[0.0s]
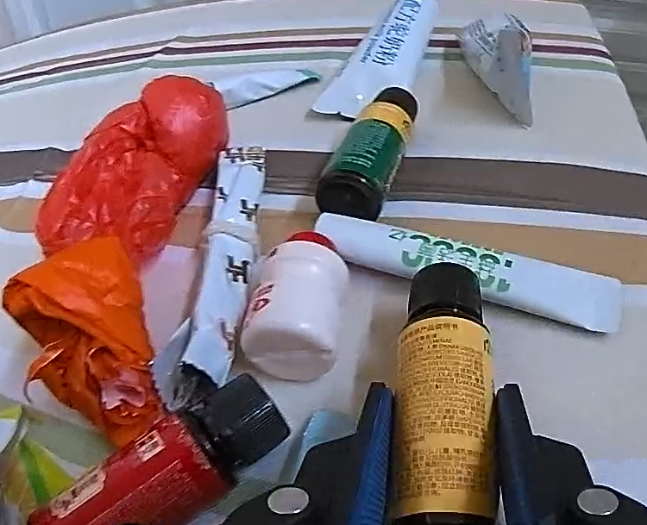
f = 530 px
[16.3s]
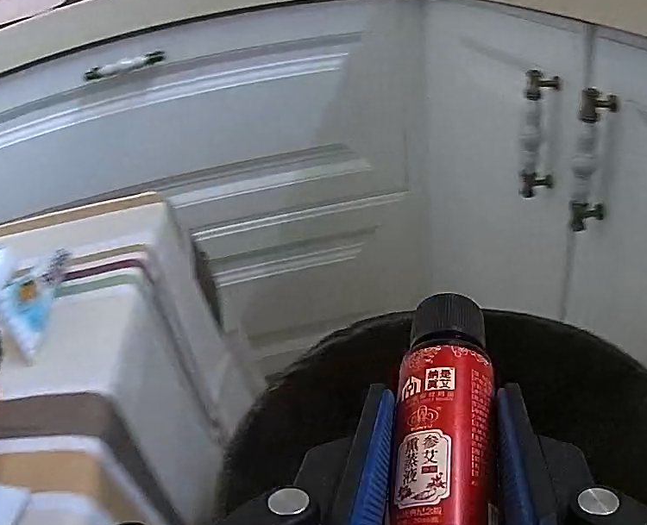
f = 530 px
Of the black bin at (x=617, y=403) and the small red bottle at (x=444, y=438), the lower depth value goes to the small red bottle.
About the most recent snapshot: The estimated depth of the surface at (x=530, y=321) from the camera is 33.8 centimetres.
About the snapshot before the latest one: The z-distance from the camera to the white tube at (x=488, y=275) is 14.7 centimetres.
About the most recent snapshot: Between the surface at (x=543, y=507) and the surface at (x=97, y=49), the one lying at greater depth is the surface at (x=97, y=49).
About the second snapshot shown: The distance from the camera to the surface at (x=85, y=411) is 23.0 centimetres.
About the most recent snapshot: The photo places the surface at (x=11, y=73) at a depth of 63.6 centimetres.
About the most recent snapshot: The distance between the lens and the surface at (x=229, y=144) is 76.2 centimetres.
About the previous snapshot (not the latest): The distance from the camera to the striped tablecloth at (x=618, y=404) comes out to 11.9 centimetres.
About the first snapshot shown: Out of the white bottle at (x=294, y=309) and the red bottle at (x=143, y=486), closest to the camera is the red bottle.
